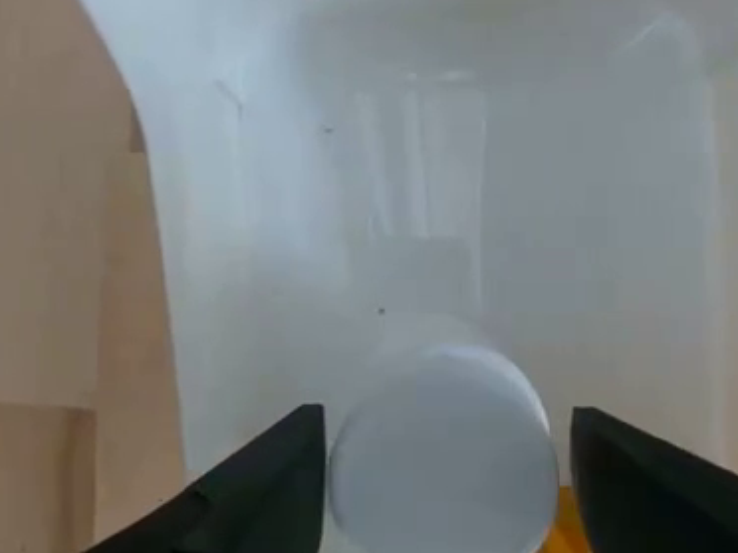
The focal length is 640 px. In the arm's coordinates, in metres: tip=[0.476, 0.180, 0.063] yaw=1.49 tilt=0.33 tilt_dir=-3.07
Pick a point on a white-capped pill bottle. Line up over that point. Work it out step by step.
White-capped pill bottle: at (443, 470)
Going straight down, the gripper lands at: (456, 430)
Error right in the image ≈ -0.003 m
Error up in the image ≈ -0.002 m
Image right, in the arm's axes = (cos(yaw), sin(yaw)) = (cos(1.49), sin(1.49)) = (0.081, 0.997)
Image up, in the arm's axes = (-sin(yaw), cos(yaw)) = (-0.997, 0.081)
Move = error right × image right + error up × image up = -0.003 × (0.081, 0.997) + (-0.002) × (-0.997, 0.081) = (0.002, -0.003) m
Target = tip + move = (0.476, 0.180) + (0.002, -0.003) = (0.478, 0.177) m
Length of the move = √(0.002² + (-0.003)²) = 0.004 m
Lined up to begin with (within 0.02 m)? 0.004 < 0.02, so yes
